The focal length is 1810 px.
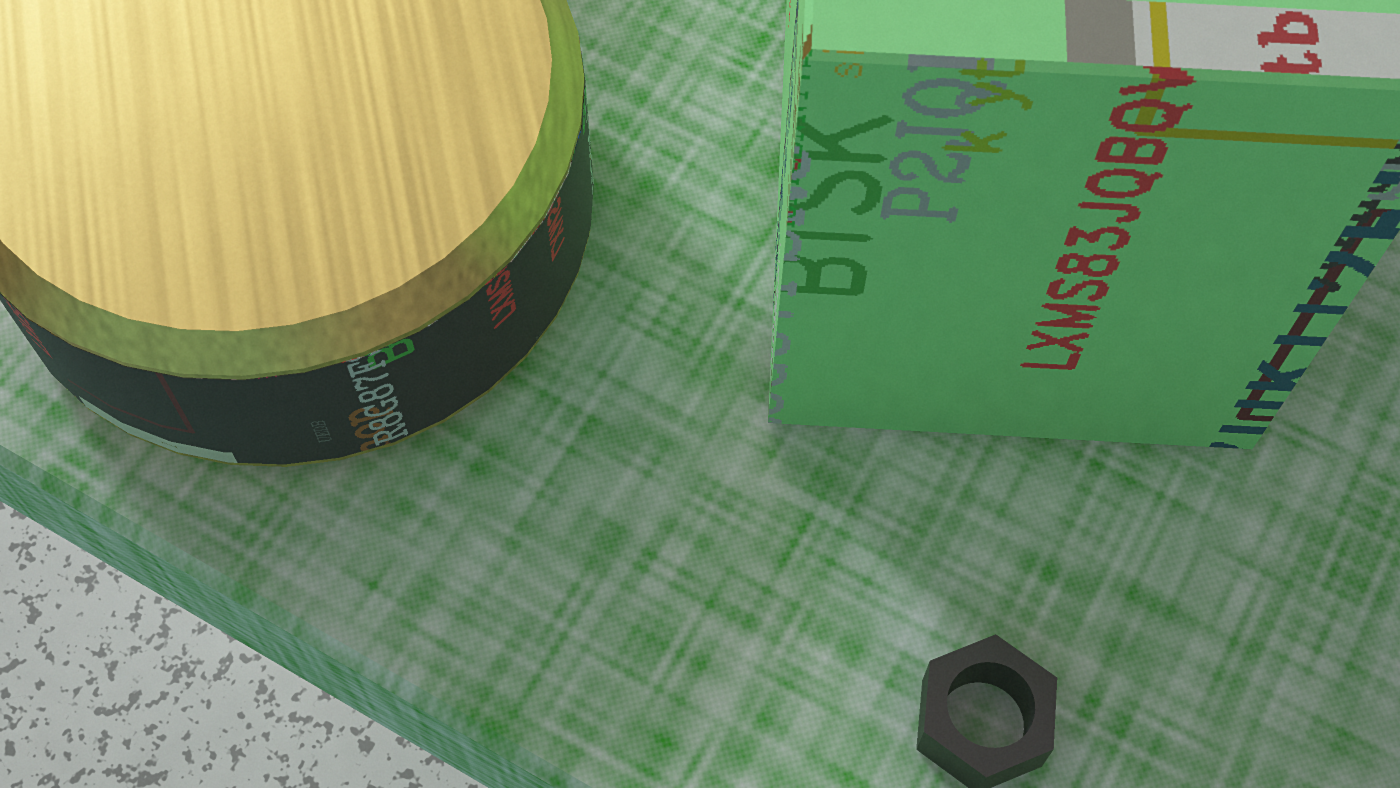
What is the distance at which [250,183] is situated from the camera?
22.7 cm

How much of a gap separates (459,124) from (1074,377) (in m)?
0.085

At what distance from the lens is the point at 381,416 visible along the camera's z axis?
23.7 centimetres

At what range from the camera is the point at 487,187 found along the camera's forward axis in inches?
8.94

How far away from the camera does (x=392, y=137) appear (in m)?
0.230

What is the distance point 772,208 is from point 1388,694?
10.8cm

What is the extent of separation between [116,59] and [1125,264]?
0.131m

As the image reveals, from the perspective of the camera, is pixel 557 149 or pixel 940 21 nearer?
pixel 940 21

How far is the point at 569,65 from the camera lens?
0.238 meters

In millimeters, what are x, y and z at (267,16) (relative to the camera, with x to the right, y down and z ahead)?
(-57, -50, 239)

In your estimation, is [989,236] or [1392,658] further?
[1392,658]

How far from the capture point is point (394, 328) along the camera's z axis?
222 millimetres

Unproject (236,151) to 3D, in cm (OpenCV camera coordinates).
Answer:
(-5.9, -3.1, 22.9)

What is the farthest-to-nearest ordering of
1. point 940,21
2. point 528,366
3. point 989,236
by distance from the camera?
1. point 528,366
2. point 989,236
3. point 940,21

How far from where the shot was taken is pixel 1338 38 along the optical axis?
178mm

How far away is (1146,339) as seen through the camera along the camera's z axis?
0.732 feet

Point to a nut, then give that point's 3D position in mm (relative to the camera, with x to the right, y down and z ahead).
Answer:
[1002, 674], at (39, 36, 230)

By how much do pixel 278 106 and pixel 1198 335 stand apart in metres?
0.119
